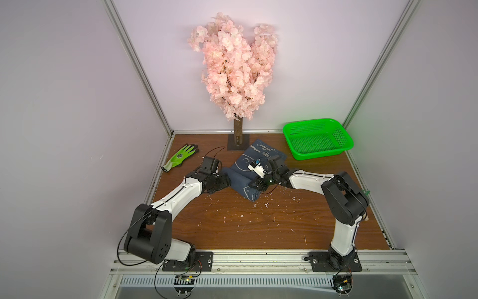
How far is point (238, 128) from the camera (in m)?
1.050
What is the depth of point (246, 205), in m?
0.903
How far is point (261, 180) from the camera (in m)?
0.820
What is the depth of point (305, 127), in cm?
117.2
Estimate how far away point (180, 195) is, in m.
0.531
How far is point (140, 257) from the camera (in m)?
0.435
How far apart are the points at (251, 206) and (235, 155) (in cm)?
33.0
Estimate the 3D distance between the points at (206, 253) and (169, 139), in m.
0.783
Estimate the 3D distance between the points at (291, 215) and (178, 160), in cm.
69.9
